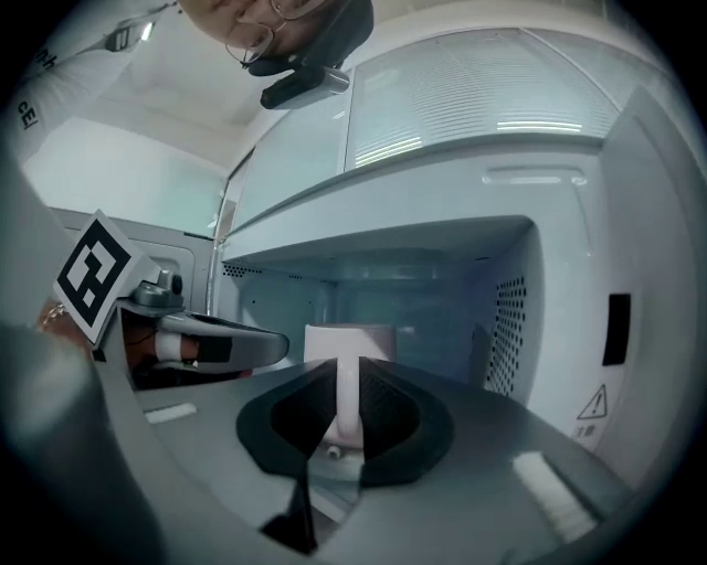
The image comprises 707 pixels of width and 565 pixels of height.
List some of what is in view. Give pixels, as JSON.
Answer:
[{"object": "white cup", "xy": [347, 342]}]

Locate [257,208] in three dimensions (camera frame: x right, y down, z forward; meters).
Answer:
(-0.649, -0.487, 0.983)

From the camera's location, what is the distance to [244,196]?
1.251 metres

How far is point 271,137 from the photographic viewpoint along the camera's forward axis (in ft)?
3.914

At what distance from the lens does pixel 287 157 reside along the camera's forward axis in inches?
33.61

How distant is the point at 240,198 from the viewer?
1.343m

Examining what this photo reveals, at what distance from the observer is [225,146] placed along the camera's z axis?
184.5 centimetres

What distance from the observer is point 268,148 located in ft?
3.754

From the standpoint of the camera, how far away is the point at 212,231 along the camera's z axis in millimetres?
1912

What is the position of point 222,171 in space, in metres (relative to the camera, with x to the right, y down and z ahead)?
(-2.018, -1.667, 1.889)

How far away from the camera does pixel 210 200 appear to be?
71.94 inches
